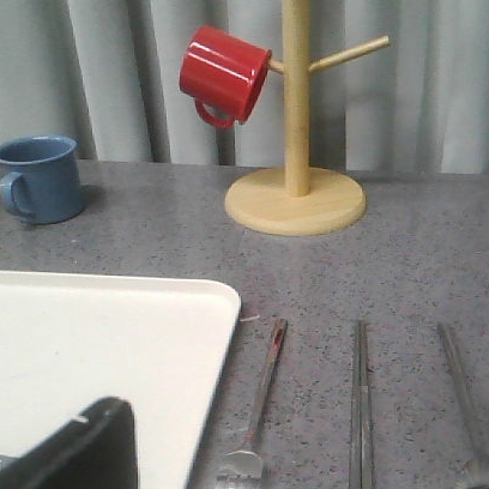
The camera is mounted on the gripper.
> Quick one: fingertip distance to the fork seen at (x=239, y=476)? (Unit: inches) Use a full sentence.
Measured from the fingertips, the fork seen at (x=239, y=476) is 9.3 inches away.
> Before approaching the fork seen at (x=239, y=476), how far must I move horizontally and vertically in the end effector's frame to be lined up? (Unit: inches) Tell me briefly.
Shift 1.9 inches to the left and 6.0 inches down.
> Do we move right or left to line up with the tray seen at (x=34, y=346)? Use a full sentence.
The tray seen at (x=34, y=346) is positioned to the gripper's left.
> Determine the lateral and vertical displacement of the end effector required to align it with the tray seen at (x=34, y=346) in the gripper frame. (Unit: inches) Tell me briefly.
Move 8.2 inches to the left and 5.0 inches down.
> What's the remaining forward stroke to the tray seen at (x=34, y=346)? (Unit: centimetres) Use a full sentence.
The forward offset of the tray seen at (x=34, y=346) from the gripper's fingertips along the approach axis is 28.1 centimetres.
